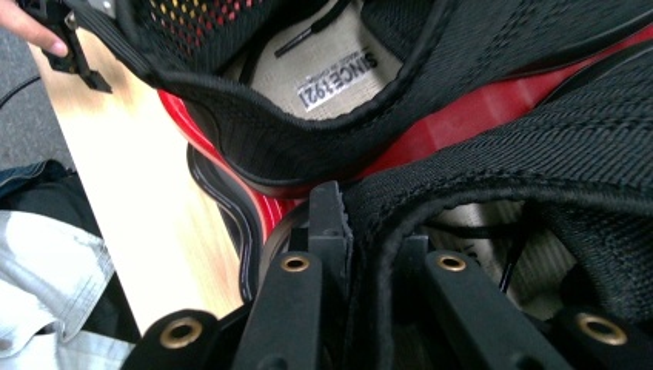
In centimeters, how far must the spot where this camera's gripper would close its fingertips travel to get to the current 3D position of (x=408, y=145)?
9.2

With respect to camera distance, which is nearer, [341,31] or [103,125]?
[341,31]

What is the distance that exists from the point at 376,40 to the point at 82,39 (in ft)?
1.632

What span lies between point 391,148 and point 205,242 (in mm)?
368

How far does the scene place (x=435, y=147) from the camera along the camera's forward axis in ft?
0.618

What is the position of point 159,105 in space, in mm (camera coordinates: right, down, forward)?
(-243, -116, 487)

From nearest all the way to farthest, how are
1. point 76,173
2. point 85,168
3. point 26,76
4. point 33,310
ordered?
point 33,310 < point 85,168 < point 76,173 < point 26,76

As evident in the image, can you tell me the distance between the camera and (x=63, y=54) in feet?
1.136

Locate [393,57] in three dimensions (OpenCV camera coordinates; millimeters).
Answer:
(33, -61, 161)

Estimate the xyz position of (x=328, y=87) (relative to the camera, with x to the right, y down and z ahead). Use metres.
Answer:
(0.001, -0.048, 0.166)

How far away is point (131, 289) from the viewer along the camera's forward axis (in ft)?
1.446

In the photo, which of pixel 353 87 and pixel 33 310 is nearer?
pixel 353 87

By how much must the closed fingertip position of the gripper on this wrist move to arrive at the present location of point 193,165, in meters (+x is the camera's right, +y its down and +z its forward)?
(-0.164, -0.029, 0.280)

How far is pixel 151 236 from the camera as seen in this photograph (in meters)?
0.457

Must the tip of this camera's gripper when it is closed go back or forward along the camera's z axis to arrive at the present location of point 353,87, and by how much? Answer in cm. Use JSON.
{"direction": "forward", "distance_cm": 5.2}

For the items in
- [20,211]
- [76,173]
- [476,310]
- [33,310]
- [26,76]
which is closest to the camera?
[476,310]

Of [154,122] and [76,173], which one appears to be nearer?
[154,122]

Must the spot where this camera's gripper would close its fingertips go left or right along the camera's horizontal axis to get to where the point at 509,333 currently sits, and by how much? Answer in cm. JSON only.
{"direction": "right", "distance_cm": 2.0}

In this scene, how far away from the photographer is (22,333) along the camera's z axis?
0.388 meters

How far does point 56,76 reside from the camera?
456mm

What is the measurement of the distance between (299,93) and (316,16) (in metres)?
0.039

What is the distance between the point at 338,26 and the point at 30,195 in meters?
0.569

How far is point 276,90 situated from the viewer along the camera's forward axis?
0.553ft

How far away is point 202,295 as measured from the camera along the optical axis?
465 mm

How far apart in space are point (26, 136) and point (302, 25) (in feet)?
3.959

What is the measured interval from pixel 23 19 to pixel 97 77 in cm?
9.4

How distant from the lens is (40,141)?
3.270 ft
